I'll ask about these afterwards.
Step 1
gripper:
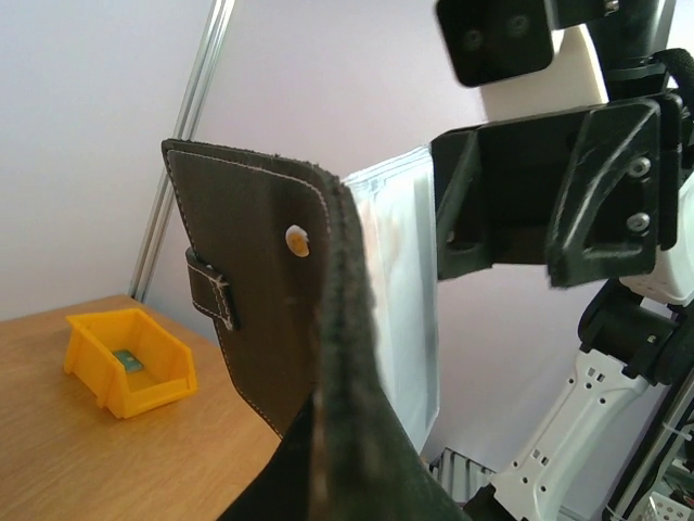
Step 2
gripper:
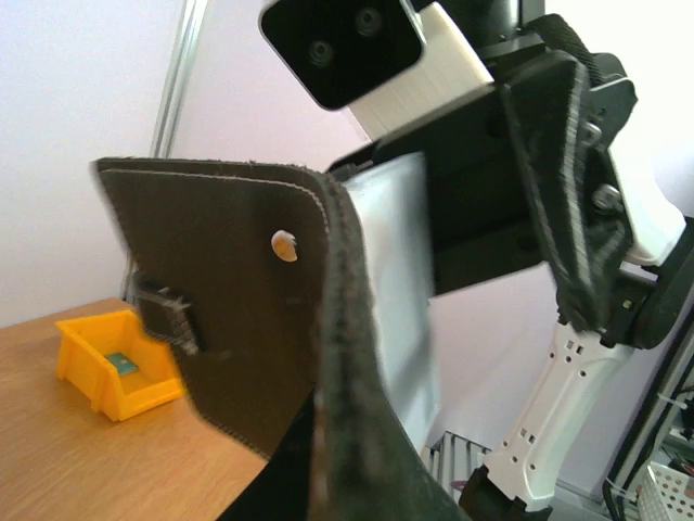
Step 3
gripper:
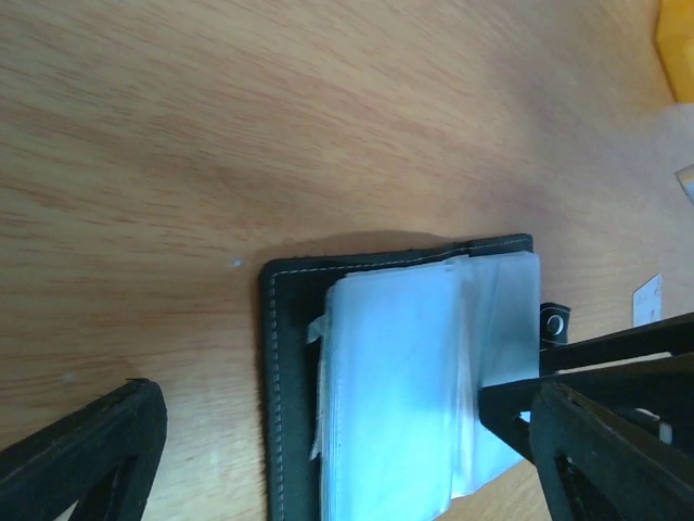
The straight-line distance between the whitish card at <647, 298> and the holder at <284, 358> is 38 cm.
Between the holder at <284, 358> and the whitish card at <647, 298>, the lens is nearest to the holder.
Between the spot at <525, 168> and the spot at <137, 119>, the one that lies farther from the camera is the spot at <525, 168>.
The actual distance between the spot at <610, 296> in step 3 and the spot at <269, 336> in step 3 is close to 29 cm.
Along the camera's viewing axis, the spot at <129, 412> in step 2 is 55 cm out.
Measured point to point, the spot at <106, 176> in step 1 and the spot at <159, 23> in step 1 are 28 cm apart.
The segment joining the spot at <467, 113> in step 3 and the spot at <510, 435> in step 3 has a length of 13 cm.
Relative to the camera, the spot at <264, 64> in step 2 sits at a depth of 80 cm.
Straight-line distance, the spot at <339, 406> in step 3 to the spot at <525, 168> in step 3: 16 cm.
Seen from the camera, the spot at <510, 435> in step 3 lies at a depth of 16 cm.
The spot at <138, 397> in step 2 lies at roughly 57 cm from the camera.
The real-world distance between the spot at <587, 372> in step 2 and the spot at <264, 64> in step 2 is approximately 73 cm.
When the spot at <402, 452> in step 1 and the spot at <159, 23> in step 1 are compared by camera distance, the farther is the spot at <159, 23> in step 1.
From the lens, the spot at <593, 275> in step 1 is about 14 cm away.
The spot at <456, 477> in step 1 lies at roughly 73 cm from the camera.
